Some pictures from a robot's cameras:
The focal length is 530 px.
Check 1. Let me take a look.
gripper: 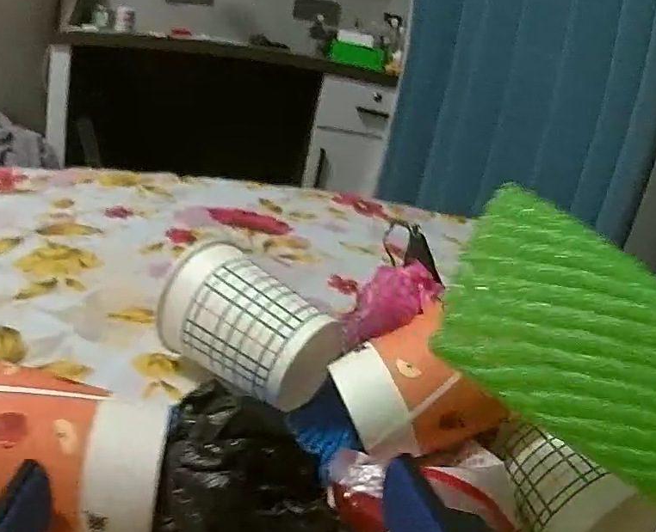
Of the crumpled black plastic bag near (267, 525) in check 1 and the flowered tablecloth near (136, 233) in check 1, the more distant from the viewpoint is the flowered tablecloth.
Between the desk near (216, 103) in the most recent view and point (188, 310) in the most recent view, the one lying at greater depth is the desk near (216, 103) in the most recent view.
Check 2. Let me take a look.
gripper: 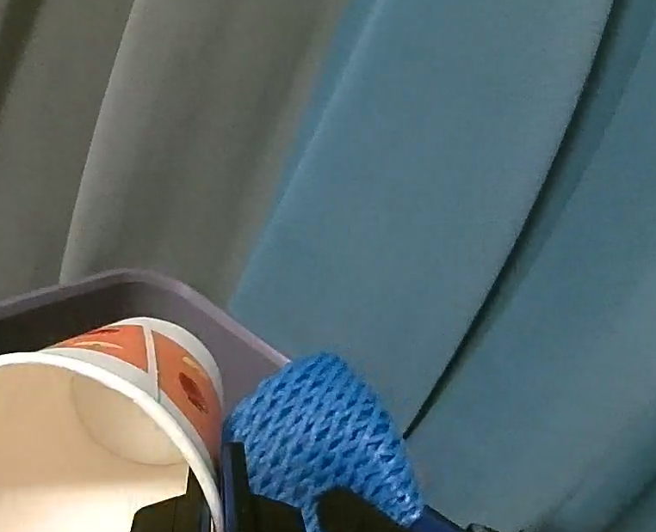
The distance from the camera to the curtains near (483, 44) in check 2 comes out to 239 mm.
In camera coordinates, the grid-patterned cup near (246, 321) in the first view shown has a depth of 240 mm.
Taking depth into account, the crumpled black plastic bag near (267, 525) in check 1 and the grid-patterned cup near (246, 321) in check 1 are 119 mm apart.
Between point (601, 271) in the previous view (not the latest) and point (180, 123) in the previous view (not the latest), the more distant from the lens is point (180, 123) in the previous view (not the latest).
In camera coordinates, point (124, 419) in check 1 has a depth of 146 mm.
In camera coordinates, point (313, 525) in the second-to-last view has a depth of 137 mm.
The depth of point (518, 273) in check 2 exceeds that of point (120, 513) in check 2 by 147 mm.
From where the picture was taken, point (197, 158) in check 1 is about 1595 mm away.
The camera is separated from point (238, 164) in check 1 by 1576 mm.
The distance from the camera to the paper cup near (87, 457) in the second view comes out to 132 mm.
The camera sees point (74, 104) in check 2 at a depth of 301 mm.
